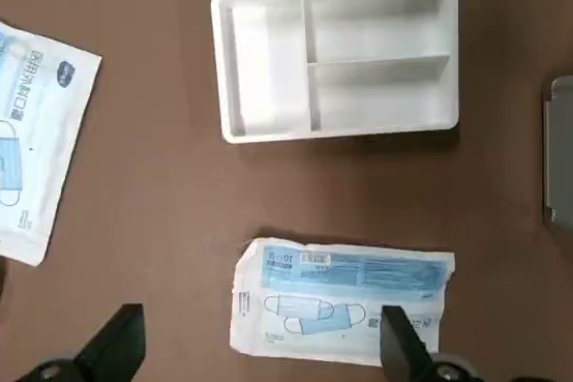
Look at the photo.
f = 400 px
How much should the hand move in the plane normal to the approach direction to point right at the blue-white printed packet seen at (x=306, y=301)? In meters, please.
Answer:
Right: 0.026 metres; down: 0.120 metres
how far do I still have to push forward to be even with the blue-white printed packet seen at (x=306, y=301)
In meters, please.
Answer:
0.278 metres
